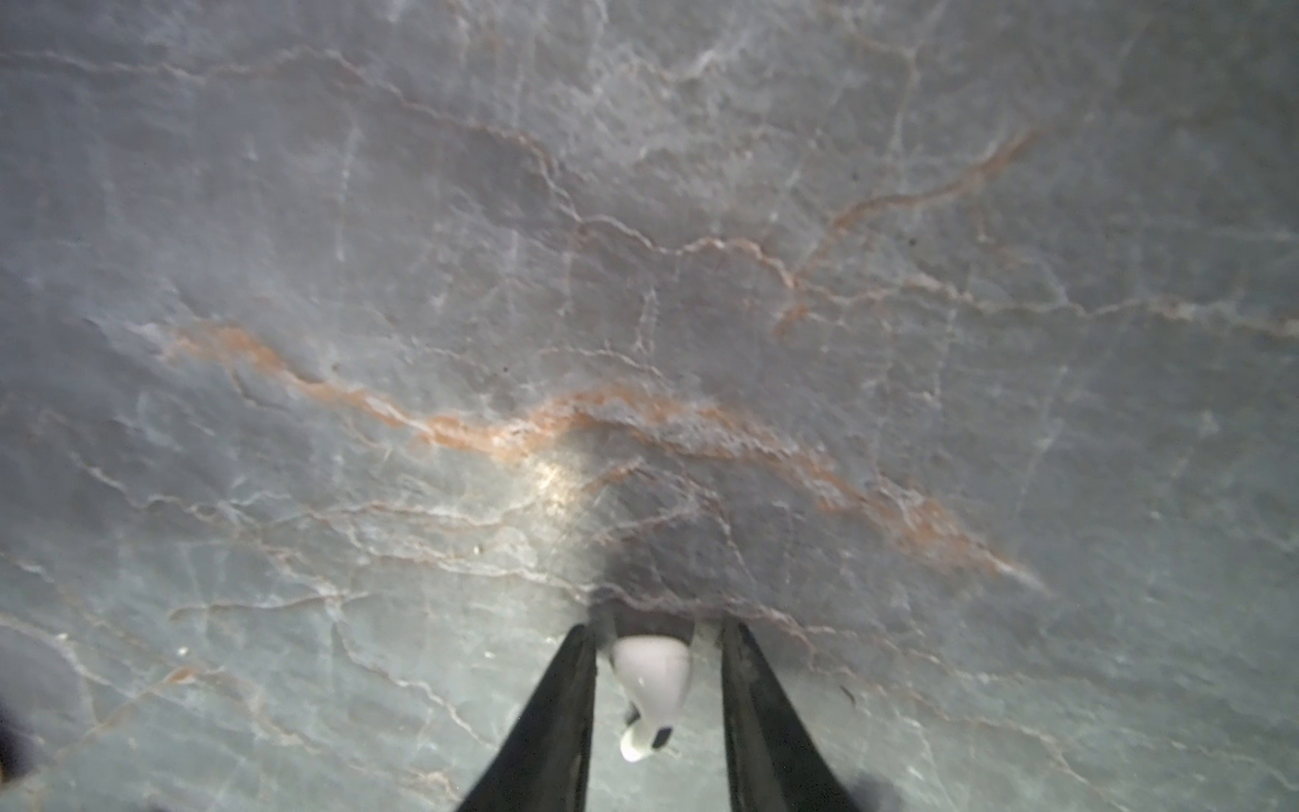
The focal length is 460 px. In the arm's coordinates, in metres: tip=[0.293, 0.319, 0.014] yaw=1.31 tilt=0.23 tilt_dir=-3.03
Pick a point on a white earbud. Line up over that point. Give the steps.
White earbud: at (651, 661)
Spot straight below the gripper: (655, 654)
Offset right in the image: about -0.001 m
Offset up in the image: about -0.001 m
Image right, in the arm's axes = (cos(yaw), sin(yaw)) = (cos(1.31), sin(1.31)) = (0.258, 0.966)
Image up, in the arm's axes = (-sin(yaw), cos(yaw)) = (-0.966, 0.258)
Move = offset right * image right + offset up * image up = -0.001 * (0.258, 0.966) + (-0.001) * (-0.966, 0.258) = (0.001, -0.001) m
Goal = tip + move = (0.293, 0.319) + (0.001, -0.001) = (0.294, 0.318) m
Distance to move = sqrt(0.001^2 + (-0.001)^2) = 0.001 m
Already lined up (within 0.02 m)? 0.001 < 0.02, so yes
